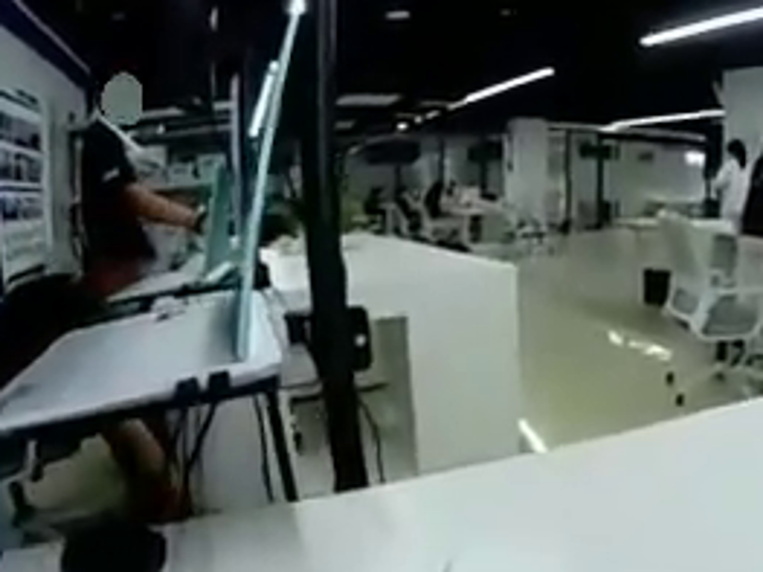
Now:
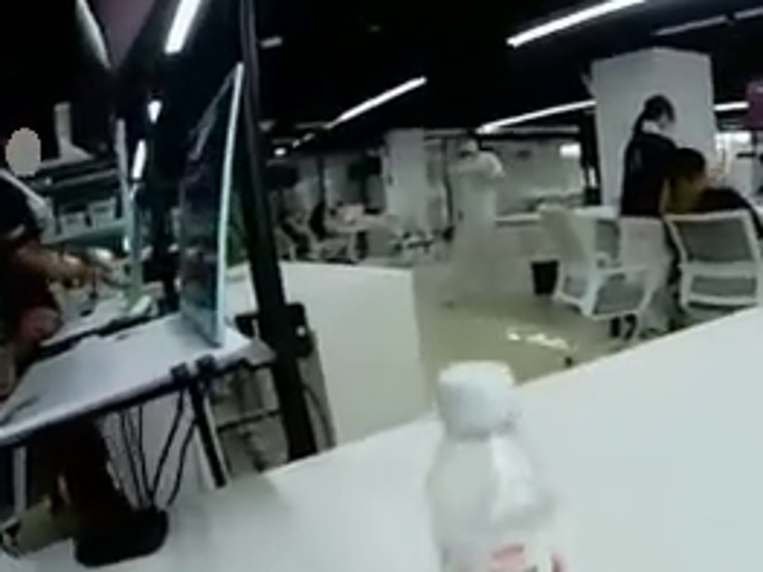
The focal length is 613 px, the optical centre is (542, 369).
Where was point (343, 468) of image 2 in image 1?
[376, 514]
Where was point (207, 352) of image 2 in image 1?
[225, 367]
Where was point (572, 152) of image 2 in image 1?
[696, 161]
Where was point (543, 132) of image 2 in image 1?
[669, 136]
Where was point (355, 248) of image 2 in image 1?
[468, 231]
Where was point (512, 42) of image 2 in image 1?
[644, 41]
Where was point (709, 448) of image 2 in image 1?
out of view
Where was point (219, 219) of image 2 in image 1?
[254, 205]
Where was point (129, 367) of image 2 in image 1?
[143, 367]
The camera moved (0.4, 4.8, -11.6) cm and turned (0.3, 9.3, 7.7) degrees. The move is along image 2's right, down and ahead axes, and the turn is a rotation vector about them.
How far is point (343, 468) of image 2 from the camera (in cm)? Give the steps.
In image 1: (376, 514)
Lens distortion: too large to triangulate
Depth ≈ 59.0 cm
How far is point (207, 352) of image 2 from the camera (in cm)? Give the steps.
In image 1: (225, 367)
Lens distortion: too large to triangulate
Depth ≈ 47.3 cm
